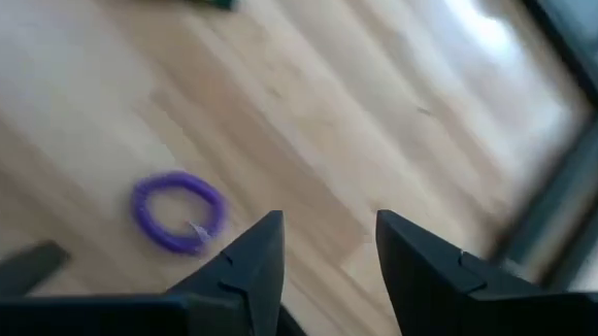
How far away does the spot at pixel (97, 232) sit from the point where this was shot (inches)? 7.4 in.
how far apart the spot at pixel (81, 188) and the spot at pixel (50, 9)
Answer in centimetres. 10.2 cm.
